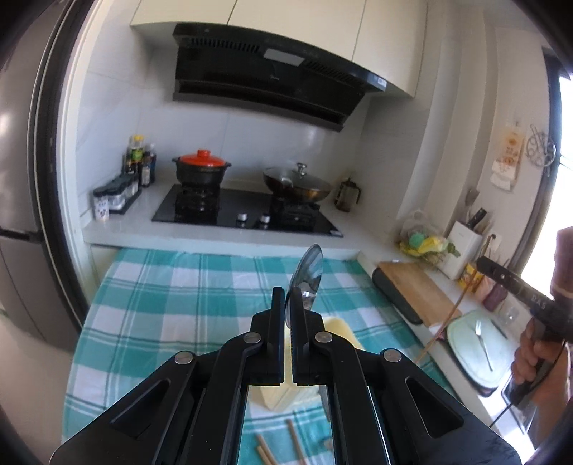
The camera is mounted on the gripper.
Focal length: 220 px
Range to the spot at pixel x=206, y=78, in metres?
0.737 metres
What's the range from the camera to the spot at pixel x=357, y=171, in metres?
1.233 metres
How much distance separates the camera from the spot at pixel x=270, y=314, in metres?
0.099 metres
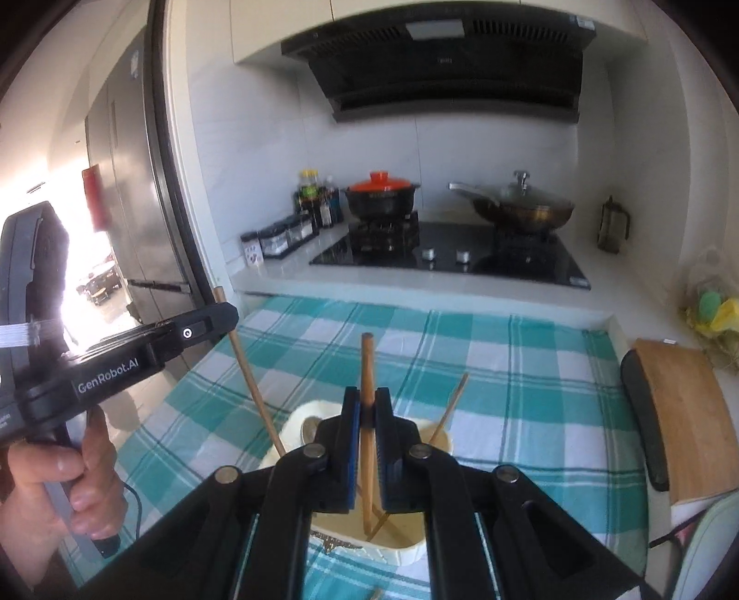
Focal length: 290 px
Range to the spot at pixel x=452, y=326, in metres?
0.558 metres
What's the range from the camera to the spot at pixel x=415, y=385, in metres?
0.448 metres
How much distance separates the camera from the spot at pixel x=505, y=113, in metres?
0.711 metres
